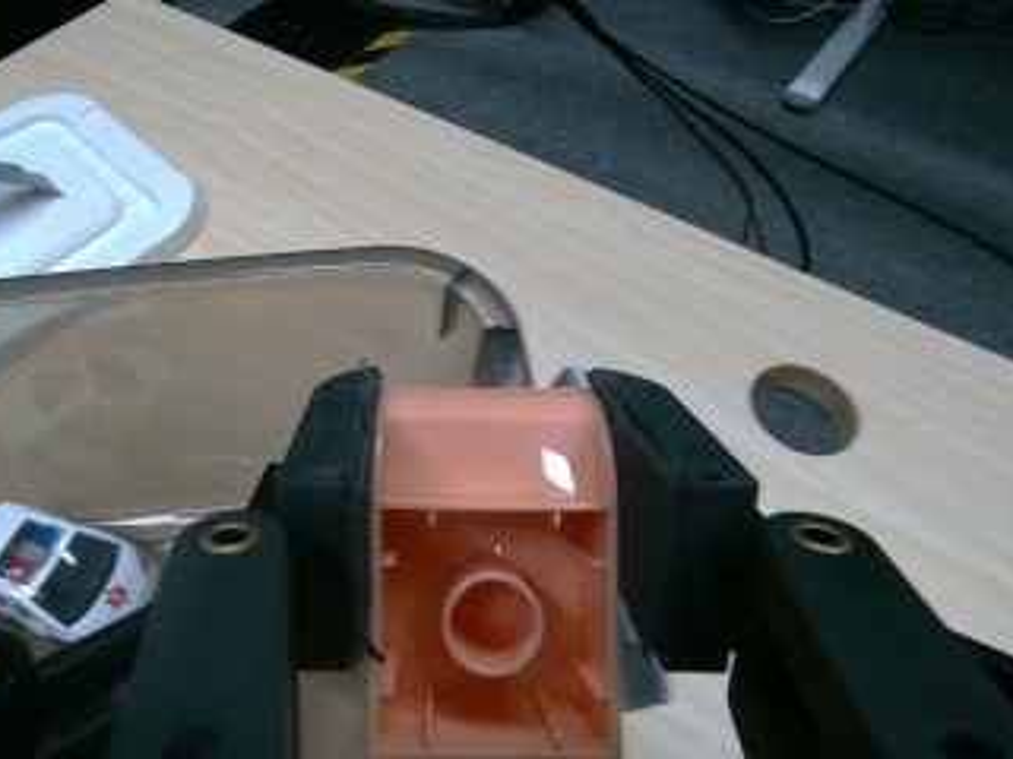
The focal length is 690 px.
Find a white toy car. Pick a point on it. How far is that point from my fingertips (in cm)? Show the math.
Where the fingertips would meet: at (480, 419), depth ≈ 11.2 cm
White toy car: at (52, 573), depth ≈ 23.7 cm
Ahead = object depth − fingertip depth = 23.7 − 11.2 = 12.5 cm
Right of the fingertips ≈ -13.8 cm
Down from the fingertips ≈ 6.1 cm
Total distance = √(ahead² + right² + down²) = √(12.5² + (-13.8)² + 6.1²) = 19.6 cm
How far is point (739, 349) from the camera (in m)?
0.340
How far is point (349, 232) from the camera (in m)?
0.383
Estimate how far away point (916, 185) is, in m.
1.336
